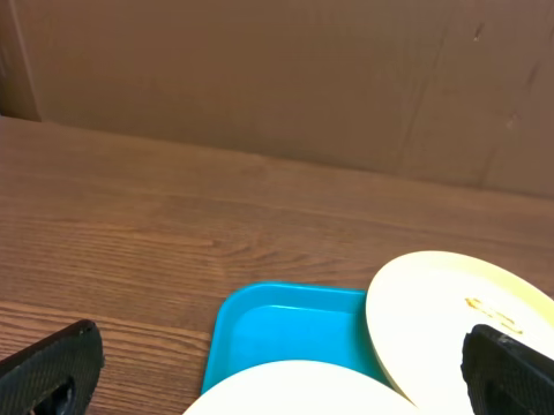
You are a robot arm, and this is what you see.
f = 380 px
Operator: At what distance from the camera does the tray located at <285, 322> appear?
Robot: 314 mm
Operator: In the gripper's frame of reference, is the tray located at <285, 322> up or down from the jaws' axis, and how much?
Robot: 152 mm down
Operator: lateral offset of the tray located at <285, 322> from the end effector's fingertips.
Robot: 2 mm right
